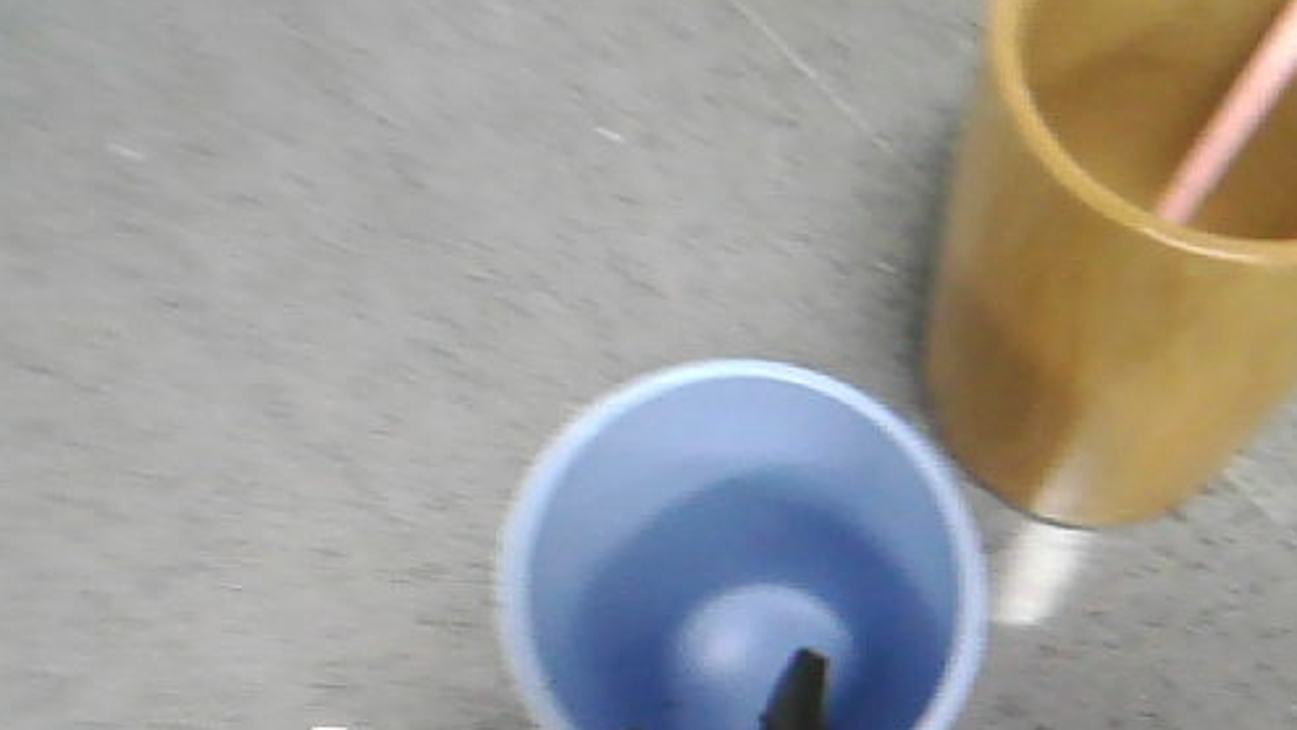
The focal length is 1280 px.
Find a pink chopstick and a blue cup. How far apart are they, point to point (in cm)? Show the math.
Pink chopstick: at (1264, 87), depth ≈ 21.2 cm
Blue cup: at (728, 515), depth ≈ 26.4 cm
Offset across the image ≈ 11.2 cm
Depth offset = 26.4 − 21.2 = 5.2 cm
Total distance = √(offset across the image² + depth offset²) = √(11.2² + 5.2²) = 12.3 cm
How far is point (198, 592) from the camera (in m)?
0.325
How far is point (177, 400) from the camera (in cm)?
34.1
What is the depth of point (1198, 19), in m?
0.232
